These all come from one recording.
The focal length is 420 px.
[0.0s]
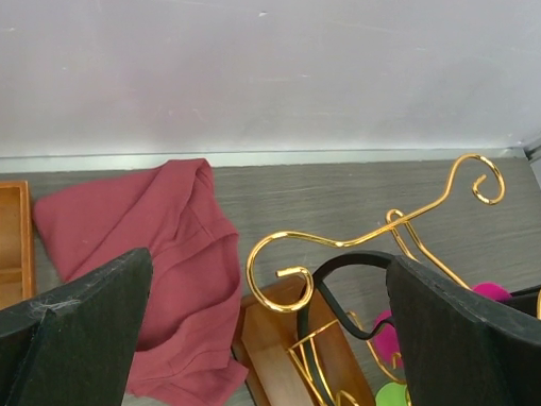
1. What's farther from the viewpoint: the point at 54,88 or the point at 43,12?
the point at 54,88
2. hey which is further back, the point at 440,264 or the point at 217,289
the point at 440,264
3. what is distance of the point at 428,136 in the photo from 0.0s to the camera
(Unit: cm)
approx. 69.1 cm
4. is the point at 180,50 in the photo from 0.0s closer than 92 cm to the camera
yes
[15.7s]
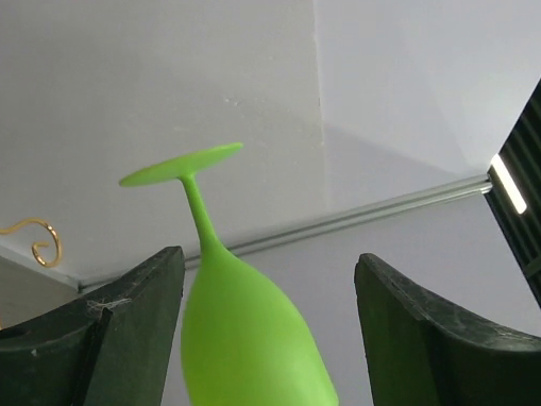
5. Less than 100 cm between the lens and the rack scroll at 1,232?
yes
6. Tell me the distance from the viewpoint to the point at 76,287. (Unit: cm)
approx. 90.2 cm
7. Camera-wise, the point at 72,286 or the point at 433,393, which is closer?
the point at 433,393
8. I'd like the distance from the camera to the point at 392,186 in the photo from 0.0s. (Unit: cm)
approx. 65.7 cm
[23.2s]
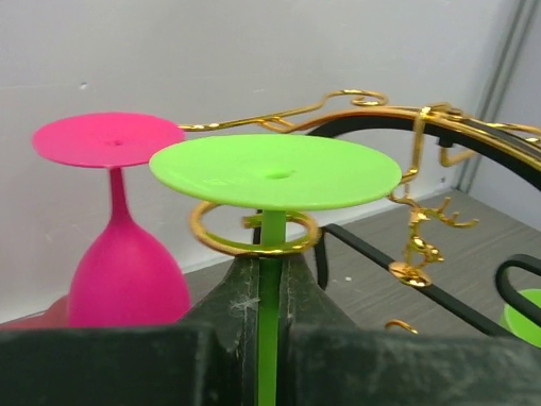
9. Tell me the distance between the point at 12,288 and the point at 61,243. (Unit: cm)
approx. 6.9 cm
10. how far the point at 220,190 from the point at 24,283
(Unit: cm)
approx. 43.2 cm
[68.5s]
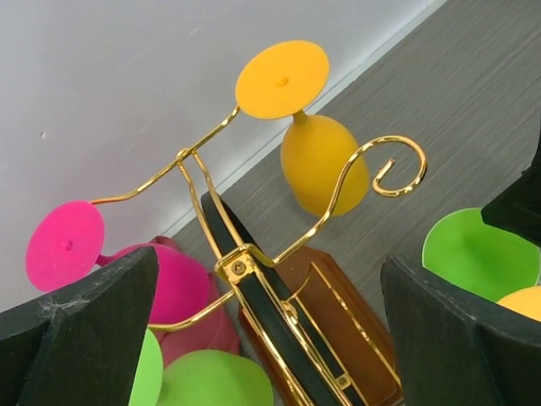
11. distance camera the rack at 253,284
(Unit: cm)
approx. 22.4 cm
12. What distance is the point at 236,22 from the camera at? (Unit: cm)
approx. 49.2 cm
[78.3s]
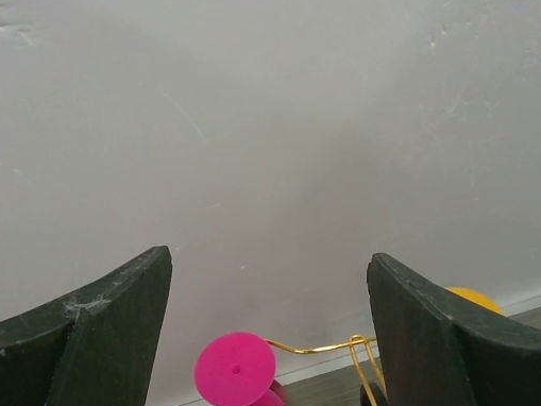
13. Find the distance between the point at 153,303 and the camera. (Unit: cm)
approx. 12.7 cm
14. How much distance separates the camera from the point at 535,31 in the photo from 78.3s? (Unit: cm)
approx. 44.2 cm
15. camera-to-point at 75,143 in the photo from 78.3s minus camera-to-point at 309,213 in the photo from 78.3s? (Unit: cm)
approx. -10.0 cm
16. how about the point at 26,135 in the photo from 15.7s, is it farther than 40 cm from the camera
yes
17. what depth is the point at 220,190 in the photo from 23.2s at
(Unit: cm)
approx. 10.4 cm
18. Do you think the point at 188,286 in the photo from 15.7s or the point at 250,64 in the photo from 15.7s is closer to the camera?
the point at 250,64 in the photo from 15.7s
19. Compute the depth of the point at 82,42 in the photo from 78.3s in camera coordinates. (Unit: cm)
approx. 37.0 cm
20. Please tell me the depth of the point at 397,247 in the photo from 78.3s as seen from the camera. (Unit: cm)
approx. 57.2 cm
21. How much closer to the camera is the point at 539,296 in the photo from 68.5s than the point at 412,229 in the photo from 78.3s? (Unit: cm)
36.9 cm
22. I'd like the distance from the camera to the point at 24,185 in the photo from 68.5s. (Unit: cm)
approx. 45.8 cm
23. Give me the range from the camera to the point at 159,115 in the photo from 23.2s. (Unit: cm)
approx. 44.7 cm
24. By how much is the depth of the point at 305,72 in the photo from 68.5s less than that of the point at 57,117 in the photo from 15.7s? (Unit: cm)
18.8 cm
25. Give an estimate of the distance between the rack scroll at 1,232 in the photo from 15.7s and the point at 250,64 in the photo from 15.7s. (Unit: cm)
approx. 46.9 cm
